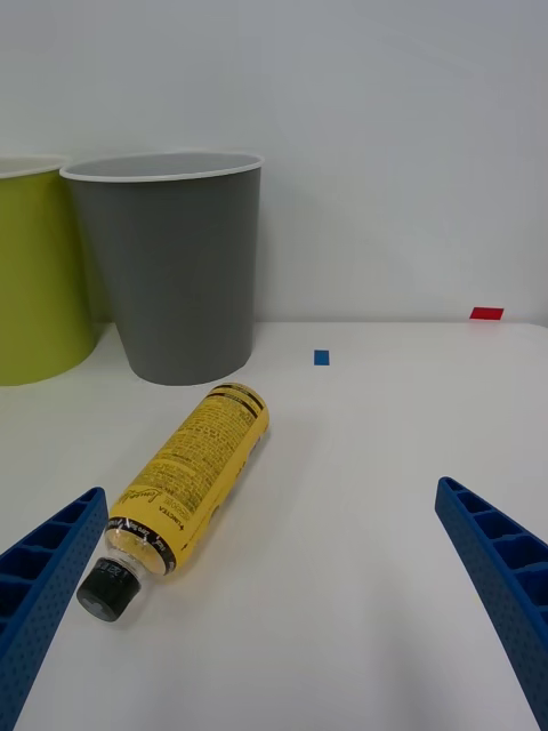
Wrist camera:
Which lies at a shorter distance from the camera: pixel <266, 40> or pixel <457, 252>?
Pixel <266, 40>.
How distant is pixel <417, 260> from pixel <266, 40>, in centimetres? No need to be exact.
32 cm.
Camera-wise, pixel <115, 536> or pixel <417, 260>, which is closer?
Pixel <115, 536>.
